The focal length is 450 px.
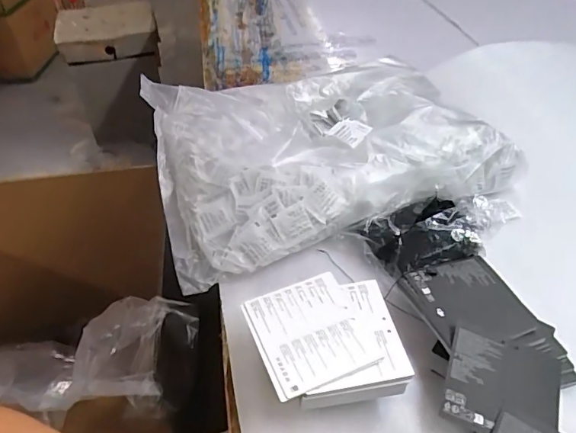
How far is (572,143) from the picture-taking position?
1011mm

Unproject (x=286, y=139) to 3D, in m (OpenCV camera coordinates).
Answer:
(-0.002, -0.098, 0.572)

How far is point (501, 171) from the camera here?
0.608 meters

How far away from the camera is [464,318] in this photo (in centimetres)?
42.5

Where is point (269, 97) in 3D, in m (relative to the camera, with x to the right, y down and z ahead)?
(-0.028, -0.179, 0.679)

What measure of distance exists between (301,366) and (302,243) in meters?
0.168

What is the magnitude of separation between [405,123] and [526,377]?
358mm

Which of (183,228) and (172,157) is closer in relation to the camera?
(183,228)

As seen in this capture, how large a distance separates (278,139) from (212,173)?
95mm

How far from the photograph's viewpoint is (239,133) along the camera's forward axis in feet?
1.922

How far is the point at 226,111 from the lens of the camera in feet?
2.004

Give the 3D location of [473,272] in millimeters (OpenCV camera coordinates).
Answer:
(199, 60, 482)

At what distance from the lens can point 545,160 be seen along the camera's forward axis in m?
1.030

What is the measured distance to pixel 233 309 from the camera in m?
0.482

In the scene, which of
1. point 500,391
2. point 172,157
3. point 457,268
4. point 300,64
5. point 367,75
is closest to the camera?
point 500,391

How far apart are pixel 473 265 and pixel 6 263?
115.7cm

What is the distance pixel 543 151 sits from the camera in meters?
1.030

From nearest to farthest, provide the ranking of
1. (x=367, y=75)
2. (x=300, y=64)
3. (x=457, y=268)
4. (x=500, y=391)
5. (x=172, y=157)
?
(x=500, y=391), (x=457, y=268), (x=172, y=157), (x=367, y=75), (x=300, y=64)

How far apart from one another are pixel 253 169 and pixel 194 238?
0.106 m

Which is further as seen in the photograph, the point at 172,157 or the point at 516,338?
the point at 172,157

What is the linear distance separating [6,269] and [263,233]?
0.984 m

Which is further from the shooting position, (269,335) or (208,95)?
(208,95)

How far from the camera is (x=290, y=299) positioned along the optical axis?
42.3 cm
